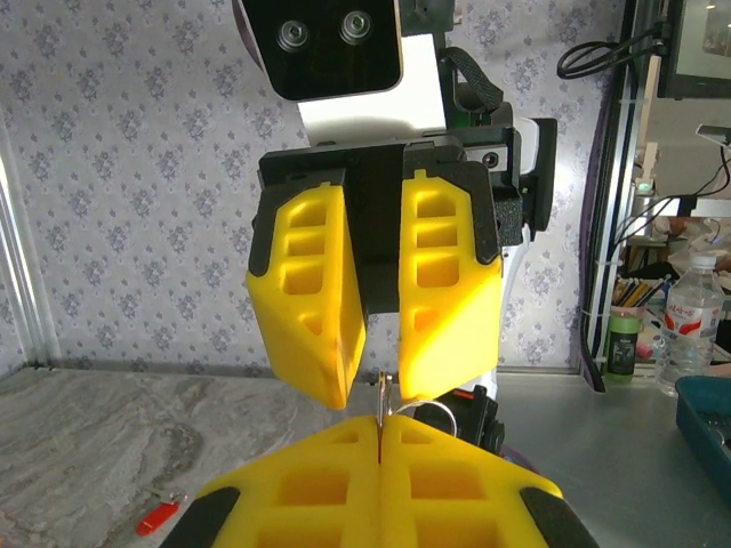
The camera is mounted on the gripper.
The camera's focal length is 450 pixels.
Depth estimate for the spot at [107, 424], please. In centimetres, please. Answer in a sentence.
The spot at [107, 424] is at a depth of 64.9 centimetres.
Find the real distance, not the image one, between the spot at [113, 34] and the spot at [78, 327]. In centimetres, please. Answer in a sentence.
Measured point to point, the spot at [113, 34] and the spot at [78, 327] are 53.6 centimetres apart.
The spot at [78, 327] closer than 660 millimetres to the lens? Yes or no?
no
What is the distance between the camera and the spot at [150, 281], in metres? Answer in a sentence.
In camera coordinates, the spot at [150, 281] has a depth of 0.825 metres.
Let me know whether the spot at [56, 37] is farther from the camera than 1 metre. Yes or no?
no
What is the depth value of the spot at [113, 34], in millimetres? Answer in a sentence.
The estimated depth of the spot at [113, 34] from the camera is 702 millimetres.
